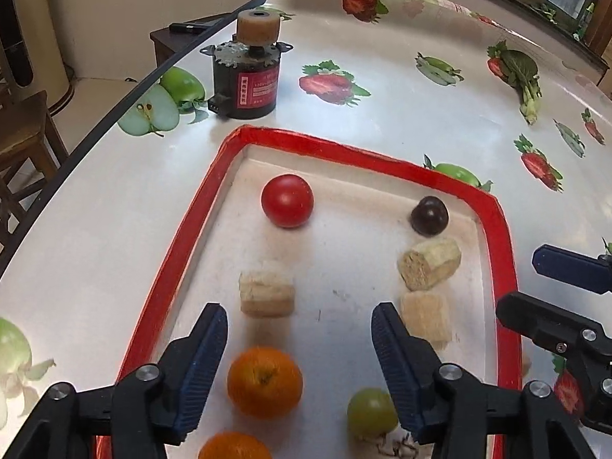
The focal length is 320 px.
The real width of the tomato at (287, 201) is roughly 32 millimeters.
Between the tomato at (287, 201) and the green grape at (370, 412), the lens is nearest to the green grape.
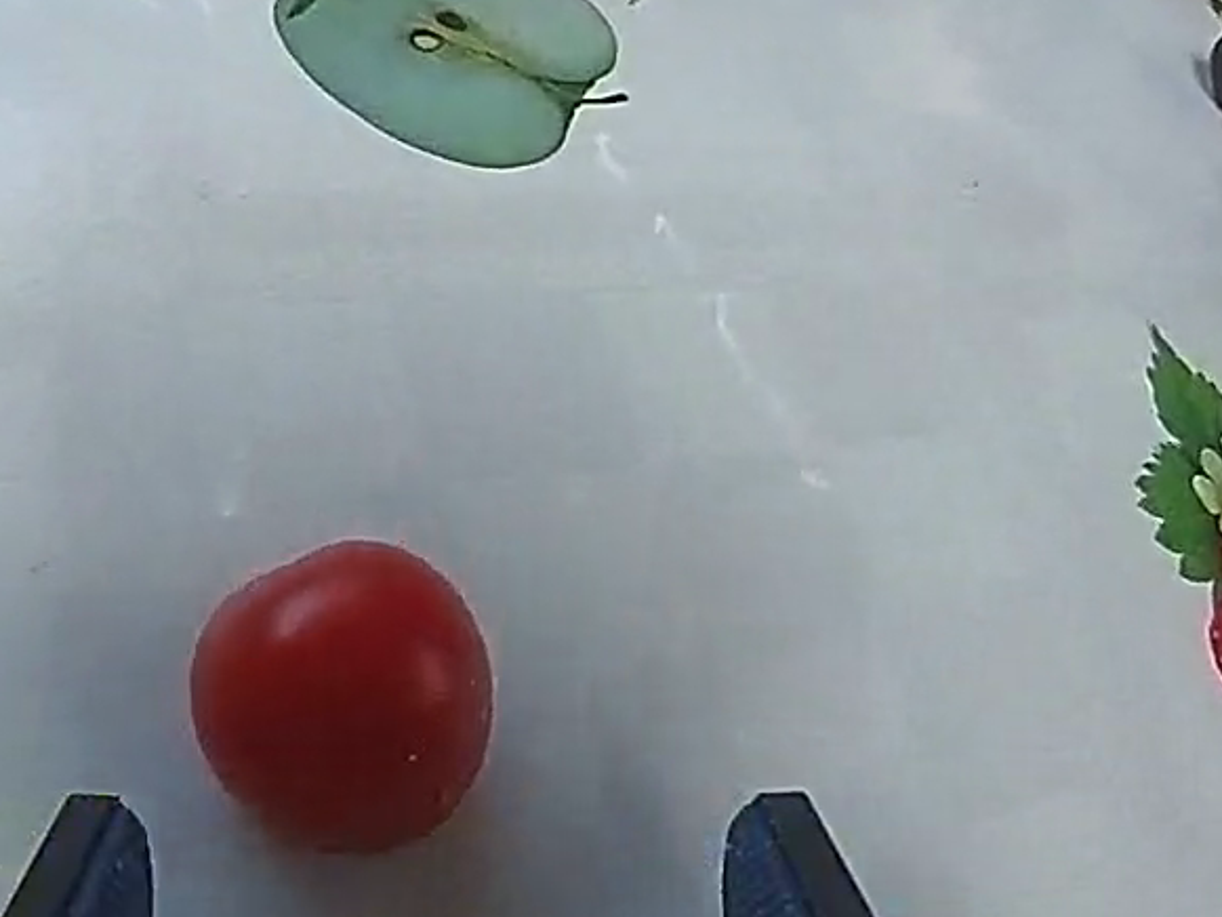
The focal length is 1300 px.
Between the worktop at (80, 209) and the tomato at (339, 697), the lens is nearest to the tomato.
